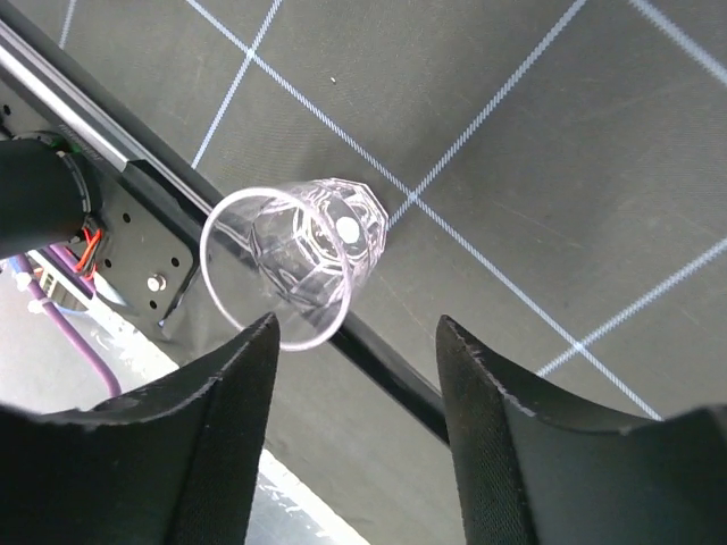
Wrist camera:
Point column 506, row 161 is at a depth of 18.8 cm.
The distance between the lens and point column 462, row 207 is 20.1 cm.
From the camera, point column 31, row 87 is more distant than point column 498, row 462 by 18.0 cm.
Measured from the camera, point column 253, row 87 is 21.7 cm away.
The depth gap between point column 514, row 375 and the farther point column 563, row 202 is 9.1 cm.
